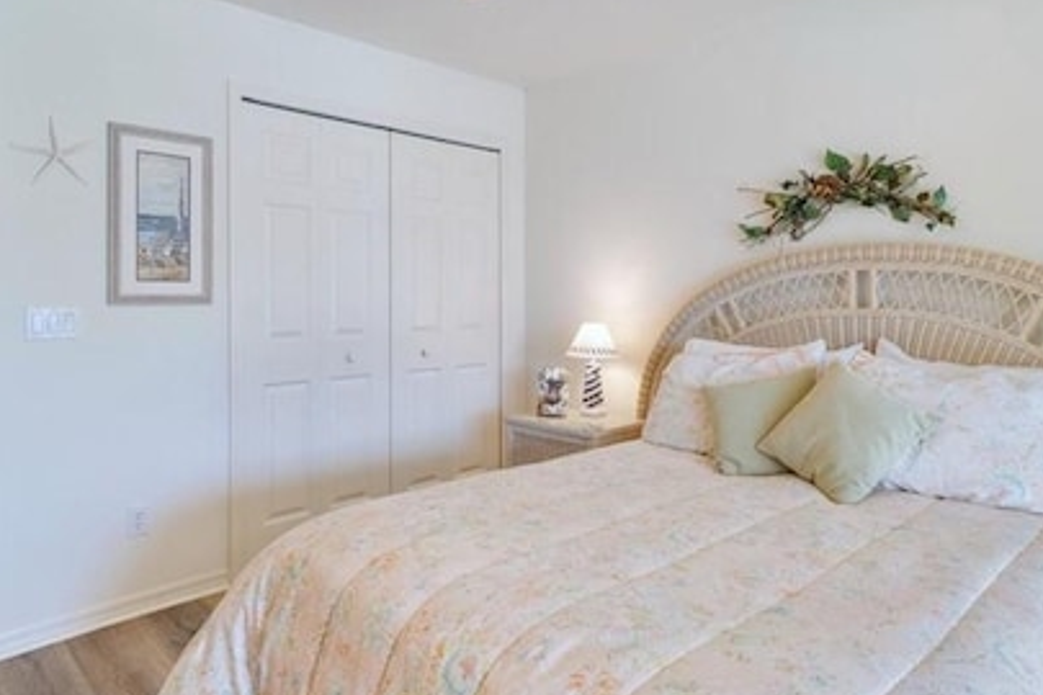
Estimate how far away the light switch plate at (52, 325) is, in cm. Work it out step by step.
Opposite edges: (25, 322), (79, 322)
Real size ≈ 19.5 cm
Size in the image = 79 - 25 = 54 px
Focal length ≈ 720 px
Distance = focal length × real size / size in the image = 720 × 19.5 / 54 = 260.0 cm
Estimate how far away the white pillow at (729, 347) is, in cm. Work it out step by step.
Opposite edges: (682, 346), (776, 347)
Real size ≈ 38.1 cm
Size in the image = √((776 - 682)² + (347 - 346)²) = 94 px
Distance = focal length × real size / size in the image = 720 × 38.1 / 94 = 291.8 cm
